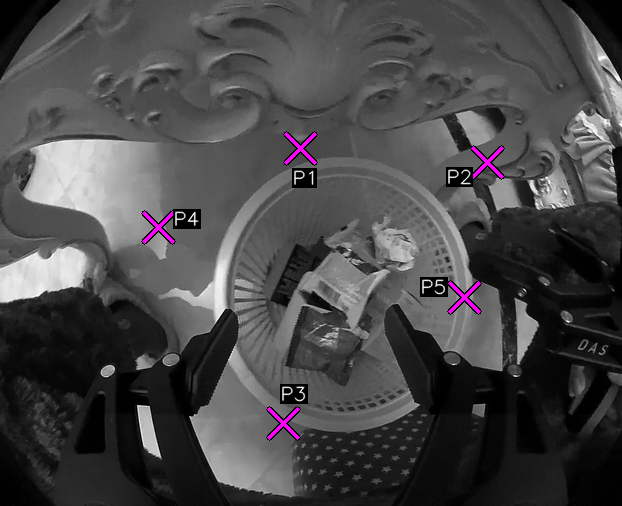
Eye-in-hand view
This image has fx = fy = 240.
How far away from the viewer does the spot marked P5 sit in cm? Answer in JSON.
{"result_cm": 21.3}
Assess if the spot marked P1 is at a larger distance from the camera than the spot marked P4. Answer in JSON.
{"result": true}
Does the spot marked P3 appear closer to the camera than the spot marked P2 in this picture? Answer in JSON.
{"result": false}
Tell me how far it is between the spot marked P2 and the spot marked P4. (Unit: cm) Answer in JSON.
{"result_cm": 59.4}
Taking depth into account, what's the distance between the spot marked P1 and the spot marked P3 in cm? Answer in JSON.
{"result_cm": 55.5}
